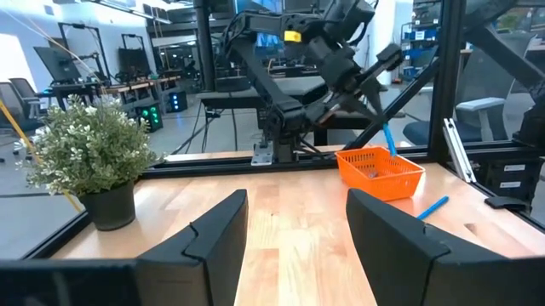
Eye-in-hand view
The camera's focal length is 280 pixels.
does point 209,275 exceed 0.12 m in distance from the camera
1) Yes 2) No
2
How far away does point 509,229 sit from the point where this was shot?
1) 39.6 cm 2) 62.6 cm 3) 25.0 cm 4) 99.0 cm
1
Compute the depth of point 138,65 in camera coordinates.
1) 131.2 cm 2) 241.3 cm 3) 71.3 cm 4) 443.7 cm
4
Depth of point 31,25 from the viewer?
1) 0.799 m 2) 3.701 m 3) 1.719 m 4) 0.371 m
2
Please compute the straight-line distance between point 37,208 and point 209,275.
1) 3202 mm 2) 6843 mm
1
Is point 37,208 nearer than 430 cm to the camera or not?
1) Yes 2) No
1
